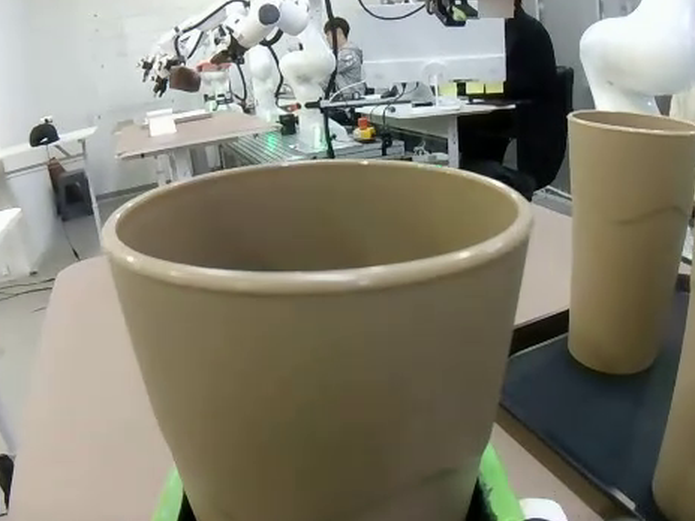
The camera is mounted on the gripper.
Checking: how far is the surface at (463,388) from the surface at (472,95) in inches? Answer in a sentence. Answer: A straight line from the surface at (463,388) to the surface at (472,95) would be 91 in long.
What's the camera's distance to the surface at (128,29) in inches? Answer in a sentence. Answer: In this image, the depth of the surface at (128,29) is roughly 173 in.
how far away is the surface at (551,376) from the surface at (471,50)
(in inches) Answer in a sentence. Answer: From the surface at (471,50) to the surface at (551,376) it is 81 in.
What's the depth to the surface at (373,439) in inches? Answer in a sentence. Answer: Judging by eye, the surface at (373,439) is 3 in from the camera.
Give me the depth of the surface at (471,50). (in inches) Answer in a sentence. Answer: The camera's distance to the surface at (471,50) comes out to 83 in.
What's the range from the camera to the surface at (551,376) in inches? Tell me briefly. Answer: The surface at (551,376) sits 13 in from the camera.
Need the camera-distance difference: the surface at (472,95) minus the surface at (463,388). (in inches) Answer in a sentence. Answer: The camera's distance to the surface at (472,95) is greater than its distance to the surface at (463,388) by 84 in.
